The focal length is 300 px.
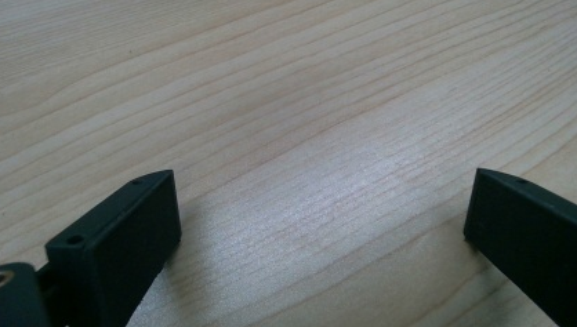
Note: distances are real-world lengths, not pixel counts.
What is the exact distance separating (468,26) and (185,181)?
199mm

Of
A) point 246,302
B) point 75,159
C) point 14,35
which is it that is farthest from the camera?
point 14,35

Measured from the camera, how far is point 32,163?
0.484ft

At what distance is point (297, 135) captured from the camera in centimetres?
15.4

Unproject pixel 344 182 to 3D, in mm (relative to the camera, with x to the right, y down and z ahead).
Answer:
(27, 9, 143)

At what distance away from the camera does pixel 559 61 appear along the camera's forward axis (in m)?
0.178

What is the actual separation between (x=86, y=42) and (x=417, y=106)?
205 millimetres

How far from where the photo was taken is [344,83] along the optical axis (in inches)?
6.70

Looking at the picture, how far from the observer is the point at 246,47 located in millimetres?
183

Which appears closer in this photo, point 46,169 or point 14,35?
point 46,169

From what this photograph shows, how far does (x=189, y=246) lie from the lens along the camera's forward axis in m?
0.129

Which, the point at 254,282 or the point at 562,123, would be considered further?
the point at 562,123

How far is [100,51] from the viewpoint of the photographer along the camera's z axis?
0.598ft

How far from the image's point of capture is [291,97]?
0.165 metres

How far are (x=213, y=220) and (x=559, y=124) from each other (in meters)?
0.185

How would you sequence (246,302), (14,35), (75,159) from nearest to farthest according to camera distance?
1. (246,302)
2. (75,159)
3. (14,35)

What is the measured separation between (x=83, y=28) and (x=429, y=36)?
223 millimetres

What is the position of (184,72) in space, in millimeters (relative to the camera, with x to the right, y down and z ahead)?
(-61, -53, 174)

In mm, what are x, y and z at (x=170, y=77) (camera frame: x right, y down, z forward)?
(-68, -50, 172)

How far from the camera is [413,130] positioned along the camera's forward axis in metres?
0.156

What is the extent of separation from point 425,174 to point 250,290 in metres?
0.097

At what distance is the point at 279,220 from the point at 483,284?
8.9 centimetres

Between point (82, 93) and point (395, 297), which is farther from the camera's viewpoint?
point (82, 93)
